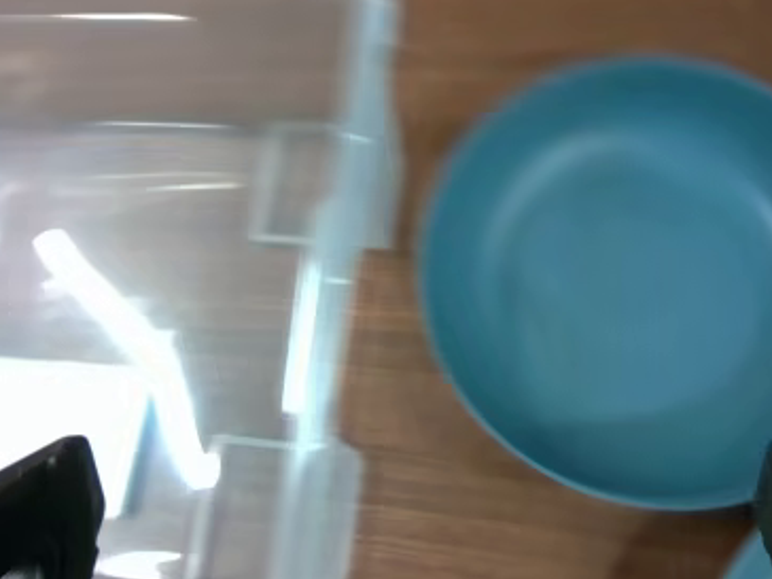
Which one's nearer to the gripper jaws — the blue bowl near (660, 285) or the container near (85, 145)?
Answer:
The blue bowl
